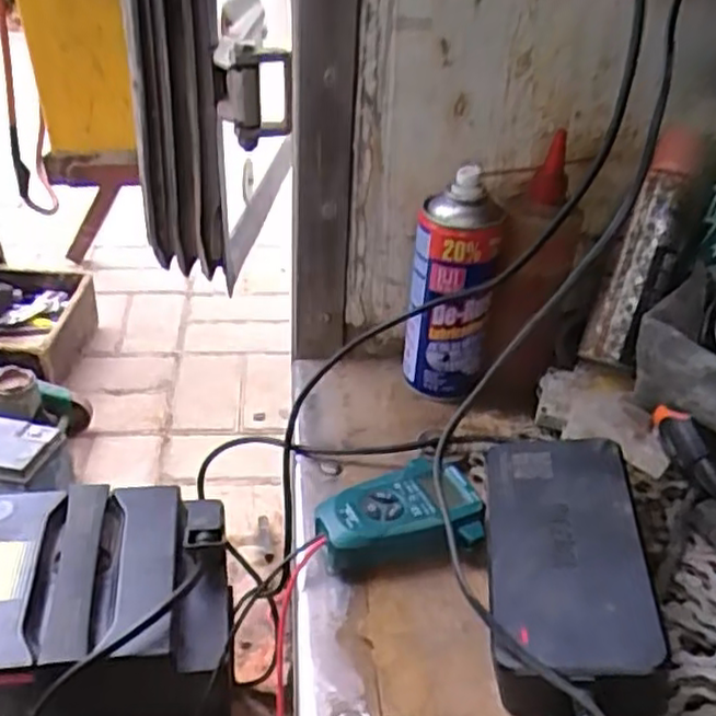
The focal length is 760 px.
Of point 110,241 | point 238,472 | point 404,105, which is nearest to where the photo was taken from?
point 404,105

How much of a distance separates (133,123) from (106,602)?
54.3 centimetres

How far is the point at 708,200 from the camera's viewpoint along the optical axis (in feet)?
1.853

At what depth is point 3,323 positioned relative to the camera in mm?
1173

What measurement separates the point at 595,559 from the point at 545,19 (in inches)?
14.82

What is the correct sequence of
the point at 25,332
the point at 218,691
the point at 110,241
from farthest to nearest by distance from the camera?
the point at 110,241 > the point at 25,332 > the point at 218,691

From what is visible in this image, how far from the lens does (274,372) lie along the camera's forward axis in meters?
1.183

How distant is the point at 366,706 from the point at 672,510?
0.254m

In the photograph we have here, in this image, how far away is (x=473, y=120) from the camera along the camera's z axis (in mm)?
576

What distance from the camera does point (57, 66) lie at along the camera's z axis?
36.73 inches

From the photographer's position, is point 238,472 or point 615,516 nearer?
point 615,516

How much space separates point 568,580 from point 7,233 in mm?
1631

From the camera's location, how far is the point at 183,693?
0.499 metres

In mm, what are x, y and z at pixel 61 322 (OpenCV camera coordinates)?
(-456, -55, 1170)

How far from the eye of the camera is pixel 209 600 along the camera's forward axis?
53.9cm

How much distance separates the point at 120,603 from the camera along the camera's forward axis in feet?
1.701

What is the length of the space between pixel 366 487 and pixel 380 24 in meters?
0.328

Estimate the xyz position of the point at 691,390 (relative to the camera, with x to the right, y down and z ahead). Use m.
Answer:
(0.184, 0.018, 0.423)

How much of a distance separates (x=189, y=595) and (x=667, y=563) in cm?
31.6

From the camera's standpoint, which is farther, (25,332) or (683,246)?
(25,332)

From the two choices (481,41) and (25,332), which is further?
(25,332)

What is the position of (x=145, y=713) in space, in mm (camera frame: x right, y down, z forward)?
(-145, 243, 516)

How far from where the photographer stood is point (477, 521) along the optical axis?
0.485 meters
